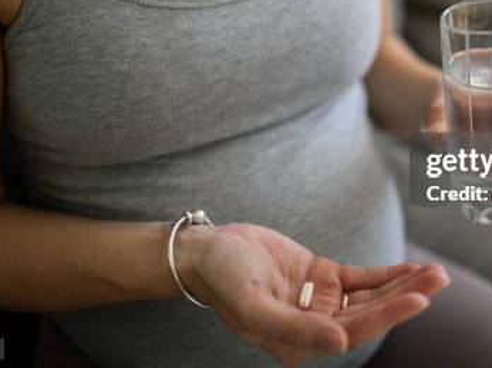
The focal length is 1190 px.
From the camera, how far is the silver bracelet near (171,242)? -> 75.7 cm from the camera.
